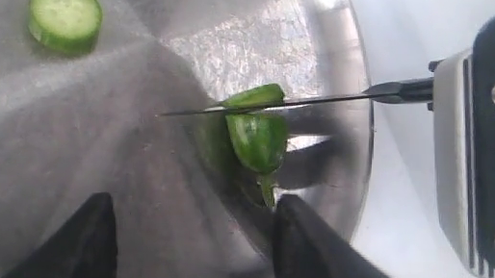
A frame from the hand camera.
Suppose the image were accidentally flipped horizontally. Would the green vegetable at (257, 139) then show up to the left or right of the cut round slice at (65, 14)?
=> left
As a shutter curtain closes across the frame starting from the left, which is hidden last, the cut round slice at (65, 14) or the green vegetable at (257, 139)?
=> the green vegetable
